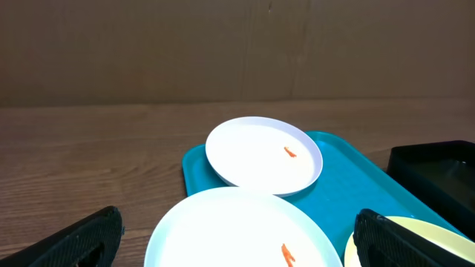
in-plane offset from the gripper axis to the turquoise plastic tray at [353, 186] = Right by 17.6 cm; down by 16.1 cm
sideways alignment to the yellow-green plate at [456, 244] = Right by 24.4 cm
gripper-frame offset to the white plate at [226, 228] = Left by 1.3 cm; down by 14.5 cm; forward by 12.8 cm
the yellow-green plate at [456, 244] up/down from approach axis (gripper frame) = Down by 15.6 cm
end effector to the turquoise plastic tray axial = 22.4 cm
